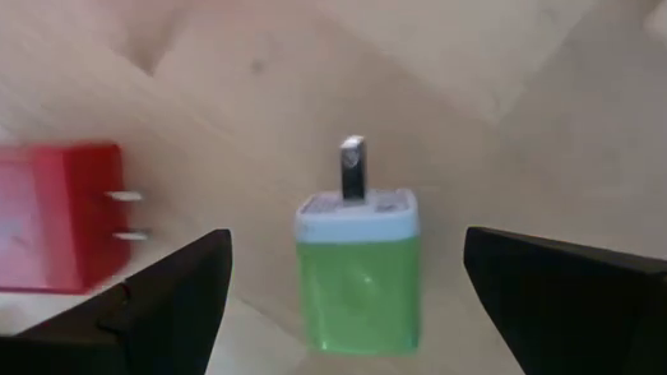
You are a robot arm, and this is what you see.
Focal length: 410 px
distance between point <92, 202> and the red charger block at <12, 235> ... 23 mm
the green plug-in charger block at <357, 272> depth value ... 106 mm
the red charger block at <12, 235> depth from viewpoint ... 114 mm
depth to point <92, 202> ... 122 mm
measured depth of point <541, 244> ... 87 mm
